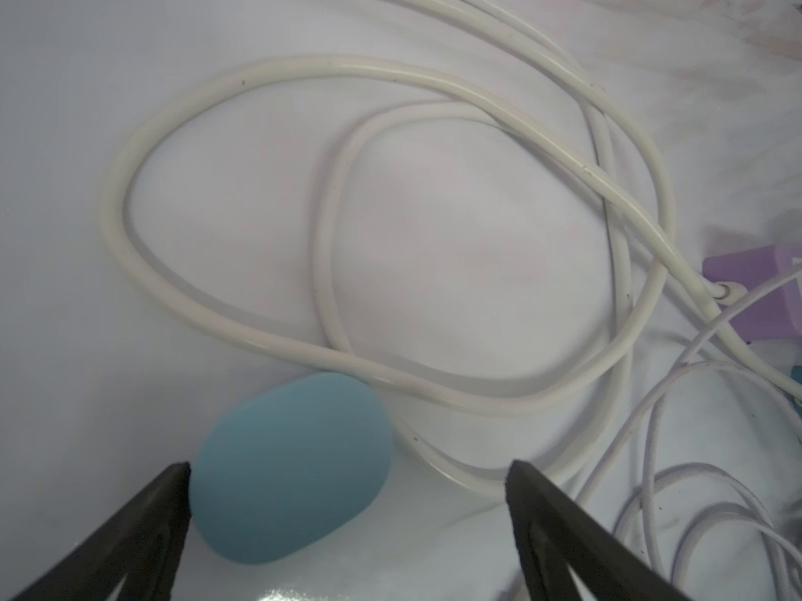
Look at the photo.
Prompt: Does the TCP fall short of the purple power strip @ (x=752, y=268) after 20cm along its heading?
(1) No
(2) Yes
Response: 1

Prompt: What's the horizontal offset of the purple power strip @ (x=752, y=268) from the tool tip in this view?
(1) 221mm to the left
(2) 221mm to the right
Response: 2

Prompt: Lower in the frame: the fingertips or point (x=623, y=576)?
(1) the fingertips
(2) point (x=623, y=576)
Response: 2

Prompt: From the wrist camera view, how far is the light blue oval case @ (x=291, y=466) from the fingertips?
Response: 20mm

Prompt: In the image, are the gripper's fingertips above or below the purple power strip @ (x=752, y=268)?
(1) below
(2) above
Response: 1

